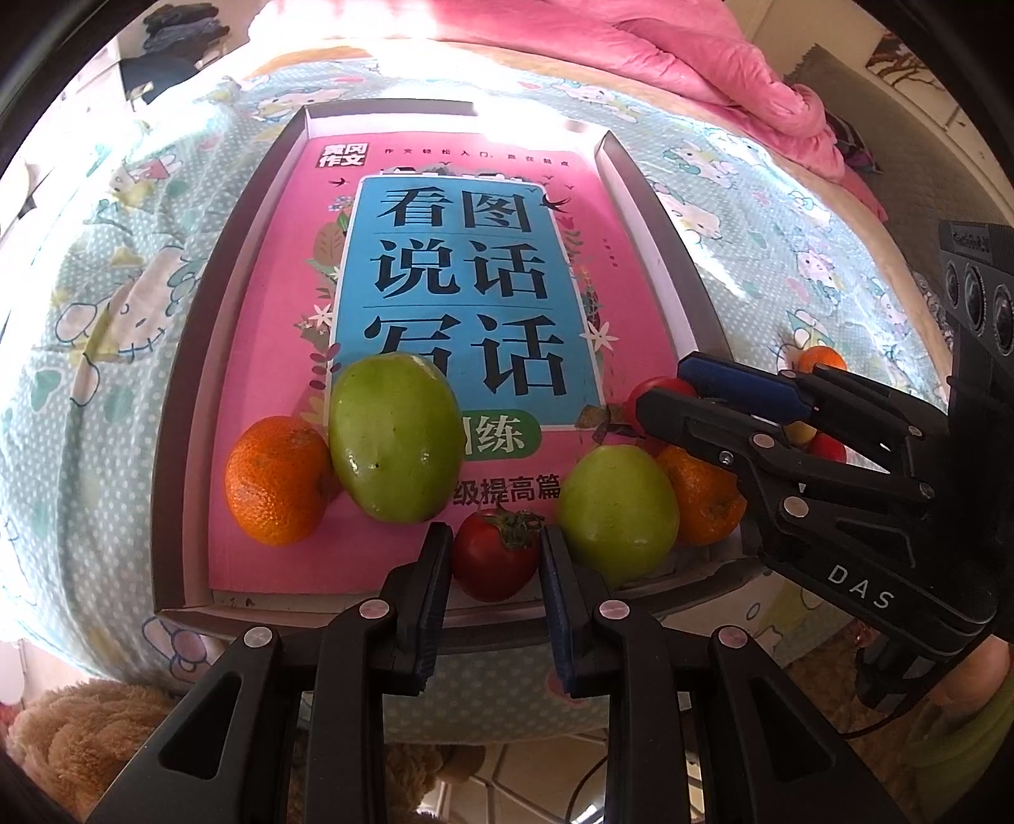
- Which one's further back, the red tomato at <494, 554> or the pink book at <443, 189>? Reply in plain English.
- Out of the red tomato at <494, 554> and the pink book at <443, 189>, the one further from the camera is the pink book.
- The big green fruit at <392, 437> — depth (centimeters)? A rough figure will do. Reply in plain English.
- The big green fruit at <392, 437> appears at a camera distance of 10 cm.
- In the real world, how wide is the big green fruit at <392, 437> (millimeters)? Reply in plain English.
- The big green fruit at <392, 437> is roughly 39 mm across.
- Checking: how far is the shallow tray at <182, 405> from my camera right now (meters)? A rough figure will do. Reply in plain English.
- The shallow tray at <182, 405> appears at a camera distance of 0.10 m.
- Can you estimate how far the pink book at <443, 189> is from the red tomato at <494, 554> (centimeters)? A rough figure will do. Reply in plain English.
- distance from the red tomato at <494, 554> to the pink book at <443, 189> is roughly 20 cm
